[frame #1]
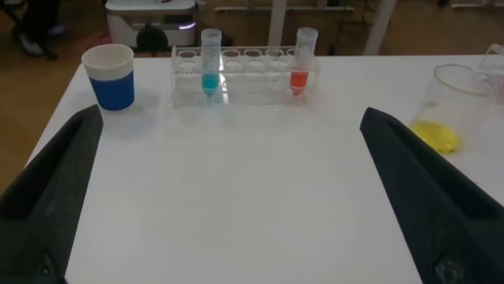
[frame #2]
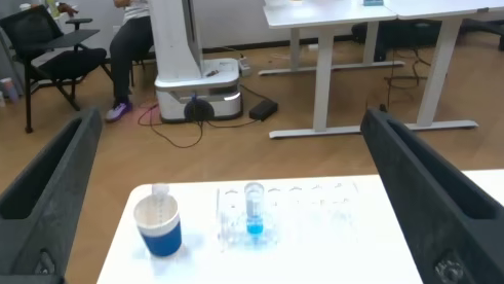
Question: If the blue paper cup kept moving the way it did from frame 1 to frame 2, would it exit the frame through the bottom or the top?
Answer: the bottom

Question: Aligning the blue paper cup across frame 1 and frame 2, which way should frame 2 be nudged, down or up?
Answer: up

